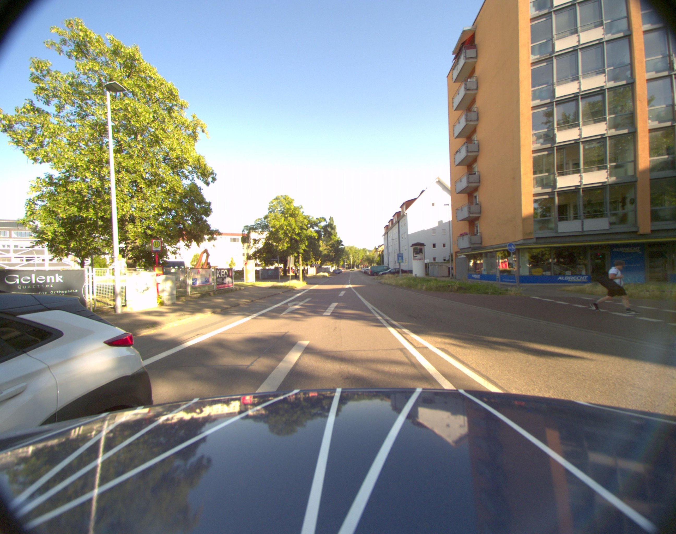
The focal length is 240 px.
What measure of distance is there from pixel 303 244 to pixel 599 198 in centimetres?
2265

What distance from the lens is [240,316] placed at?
9.39 meters

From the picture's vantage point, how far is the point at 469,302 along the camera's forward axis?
11.0 metres

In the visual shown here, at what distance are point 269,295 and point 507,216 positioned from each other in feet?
59.9

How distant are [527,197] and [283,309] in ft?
53.9

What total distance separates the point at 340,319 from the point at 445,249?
44.5 m

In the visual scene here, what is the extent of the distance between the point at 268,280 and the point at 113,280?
24.2m

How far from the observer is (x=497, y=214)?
61.6ft

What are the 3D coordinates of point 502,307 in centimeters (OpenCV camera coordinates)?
(659, 154, 962)

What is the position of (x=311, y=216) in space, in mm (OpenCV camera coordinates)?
(-2848, -5525, 24442)

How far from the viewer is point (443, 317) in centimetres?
807

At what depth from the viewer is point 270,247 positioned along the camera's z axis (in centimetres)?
4167

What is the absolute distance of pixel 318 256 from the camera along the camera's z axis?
44.7m

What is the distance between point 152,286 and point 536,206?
75.3 ft

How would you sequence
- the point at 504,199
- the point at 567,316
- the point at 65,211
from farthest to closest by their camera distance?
the point at 504,199 → the point at 65,211 → the point at 567,316

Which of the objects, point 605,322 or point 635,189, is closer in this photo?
point 605,322

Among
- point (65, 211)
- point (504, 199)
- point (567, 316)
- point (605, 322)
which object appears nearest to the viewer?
point (605, 322)

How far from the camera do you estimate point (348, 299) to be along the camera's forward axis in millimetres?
13034

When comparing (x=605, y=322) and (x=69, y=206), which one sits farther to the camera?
(x=69, y=206)

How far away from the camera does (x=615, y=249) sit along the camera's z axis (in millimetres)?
14586

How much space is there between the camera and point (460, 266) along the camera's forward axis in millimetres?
25753

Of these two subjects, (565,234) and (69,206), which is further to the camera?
(565,234)

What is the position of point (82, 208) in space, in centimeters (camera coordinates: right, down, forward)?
(-1158, -276, 1068)
